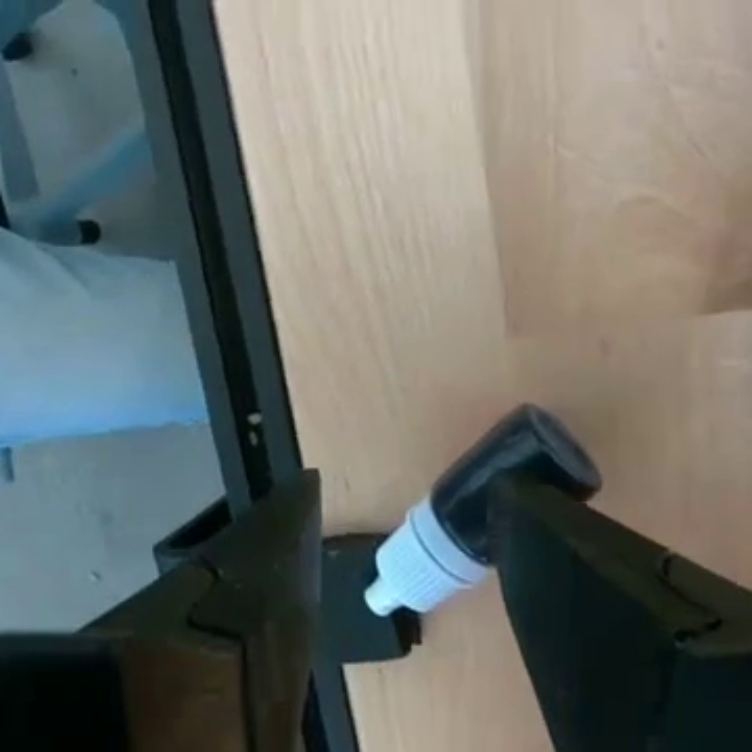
Q1. Reading the photo as a north-up map, which of the small bottle at x=473, y=519 or the black frame rail at x=224, y=314 would you reach first when walking in from its northern edge?
A1. the black frame rail

Q2. With x set to the small bottle at x=473, y=519's center column, would img[:, x:] contain the black frame rail at x=224, y=314's center?
A2. no

Q3. If this picture were rotated 90 degrees counterclockwise, which of the small bottle at x=473, y=519 or the black frame rail at x=224, y=314 would be further left?
A3. the black frame rail

Q4. Does dragging the black frame rail at x=224, y=314 rightward take it away from the middle of the image?
A4. no

